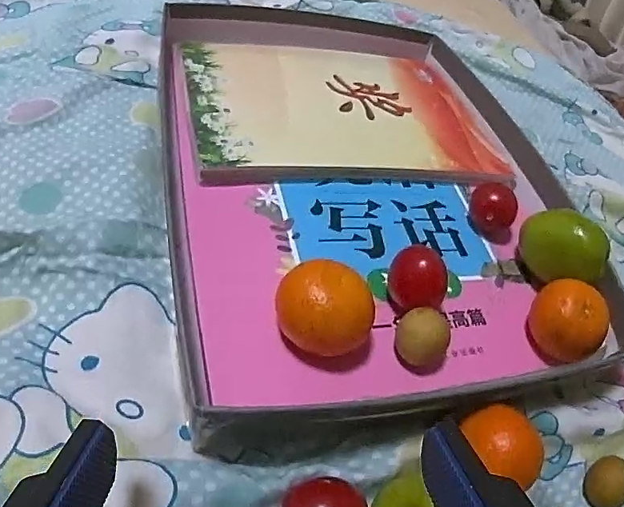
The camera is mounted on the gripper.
**Question:** Judging from the image, how far is the spot at pixel (589, 166) from the spot at pixel (281, 355)?
(A) 200 mm
(B) 311 mm
**Answer:** B

**Question:** farther from camera: the spot at pixel (510, 485) or the spot at pixel (412, 352)?
(A) the spot at pixel (412, 352)
(B) the spot at pixel (510, 485)
**Answer:** A

**Question:** The spot at pixel (589, 166) — depth?
(A) 354 mm
(B) 164 mm
**Answer:** A

**Question:** Need depth of the spot at pixel (214, 65) from the camera.
(A) 191 mm
(B) 77 mm
(C) 121 mm
(D) 302 mm
**Answer:** D

**Question:** How long would a straight line from the spot at pixel (510, 485) to the spot at pixel (412, 352) be?
(A) 16 mm
(B) 30 mm
(C) 57 mm
(D) 109 mm
**Answer:** D

**Question:** How far back from the lens is the spot at pixel (43, 380)?
(A) 465 mm
(B) 159 mm
(C) 228 mm
(D) 325 mm
**Answer:** B

**Question:** What's nearer the camera in this picture, the spot at pixel (281, 355) or the spot at pixel (295, 77)?
(A) the spot at pixel (295, 77)
(B) the spot at pixel (281, 355)
**Answer:** B

